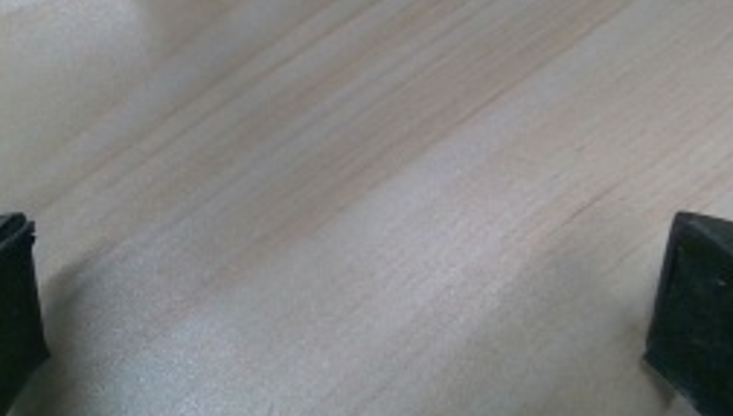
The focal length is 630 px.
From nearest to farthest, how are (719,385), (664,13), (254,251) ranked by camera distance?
(719,385) → (254,251) → (664,13)

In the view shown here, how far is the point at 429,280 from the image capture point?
4.18 inches

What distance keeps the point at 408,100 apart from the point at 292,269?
1.57 inches

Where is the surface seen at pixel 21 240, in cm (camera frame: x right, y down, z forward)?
(-4.4, 0.4, 7.5)

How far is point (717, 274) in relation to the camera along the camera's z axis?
0.081m

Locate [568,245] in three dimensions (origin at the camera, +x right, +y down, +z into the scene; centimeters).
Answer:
(3.3, 0.6, 11.2)

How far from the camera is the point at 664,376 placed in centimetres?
10.0

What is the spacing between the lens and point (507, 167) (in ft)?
0.383

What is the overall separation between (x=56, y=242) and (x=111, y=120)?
2.5cm

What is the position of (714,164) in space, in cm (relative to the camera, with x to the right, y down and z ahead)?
(6.2, -0.8, 12.2)

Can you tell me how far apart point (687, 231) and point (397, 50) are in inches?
2.46

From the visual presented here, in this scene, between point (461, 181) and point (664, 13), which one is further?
point (664, 13)

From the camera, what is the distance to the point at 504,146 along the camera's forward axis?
118mm

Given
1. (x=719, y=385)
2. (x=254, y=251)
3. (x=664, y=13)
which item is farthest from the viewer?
(x=664, y=13)

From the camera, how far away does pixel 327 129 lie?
116mm

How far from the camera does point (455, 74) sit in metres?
0.124

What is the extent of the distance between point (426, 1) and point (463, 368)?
73 mm

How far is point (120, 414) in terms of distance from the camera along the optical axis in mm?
91

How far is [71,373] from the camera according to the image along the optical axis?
0.303 ft

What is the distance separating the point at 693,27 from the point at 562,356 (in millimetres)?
76

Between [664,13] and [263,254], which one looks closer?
[263,254]

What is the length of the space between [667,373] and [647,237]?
0.025 metres
